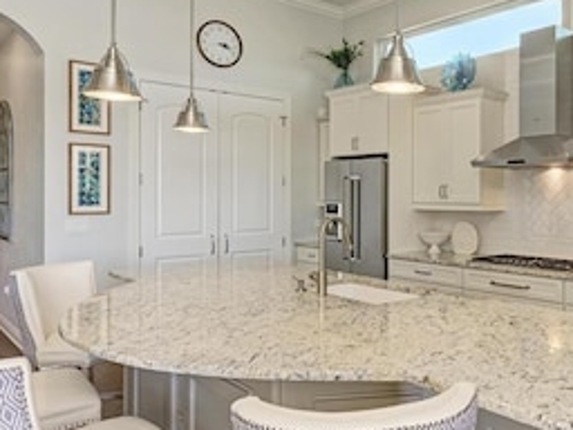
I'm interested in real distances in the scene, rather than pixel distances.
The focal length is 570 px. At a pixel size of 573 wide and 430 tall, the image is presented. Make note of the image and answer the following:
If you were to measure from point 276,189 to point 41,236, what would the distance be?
202 centimetres

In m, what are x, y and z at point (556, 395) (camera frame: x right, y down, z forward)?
(0.64, 0.43, 1.24)

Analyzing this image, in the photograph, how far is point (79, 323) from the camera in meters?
2.32

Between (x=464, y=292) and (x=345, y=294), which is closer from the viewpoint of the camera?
(x=345, y=294)

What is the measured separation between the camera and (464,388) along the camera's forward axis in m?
1.14

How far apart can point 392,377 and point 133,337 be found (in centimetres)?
94

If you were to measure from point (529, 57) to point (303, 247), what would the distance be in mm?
3103

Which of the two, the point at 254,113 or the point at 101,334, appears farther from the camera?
the point at 254,113

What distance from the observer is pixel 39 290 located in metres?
3.41

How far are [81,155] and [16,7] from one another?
1150 millimetres

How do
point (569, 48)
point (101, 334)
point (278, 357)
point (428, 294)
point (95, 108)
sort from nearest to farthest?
point (278, 357) < point (101, 334) < point (428, 294) < point (569, 48) < point (95, 108)

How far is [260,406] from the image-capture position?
118 centimetres

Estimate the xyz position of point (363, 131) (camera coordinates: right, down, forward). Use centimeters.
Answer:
(77, -79, 533)

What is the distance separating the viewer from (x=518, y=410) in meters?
1.20

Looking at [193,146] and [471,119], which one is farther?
[193,146]

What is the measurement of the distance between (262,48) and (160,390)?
401 centimetres

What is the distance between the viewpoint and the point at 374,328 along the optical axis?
2003 mm

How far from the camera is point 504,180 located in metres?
4.36

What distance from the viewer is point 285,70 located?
598cm

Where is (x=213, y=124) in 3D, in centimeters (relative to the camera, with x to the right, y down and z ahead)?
(-58, -85, 564)

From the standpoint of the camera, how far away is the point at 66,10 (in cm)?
503

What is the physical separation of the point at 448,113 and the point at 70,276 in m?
2.85

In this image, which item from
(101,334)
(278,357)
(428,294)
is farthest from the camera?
(428,294)
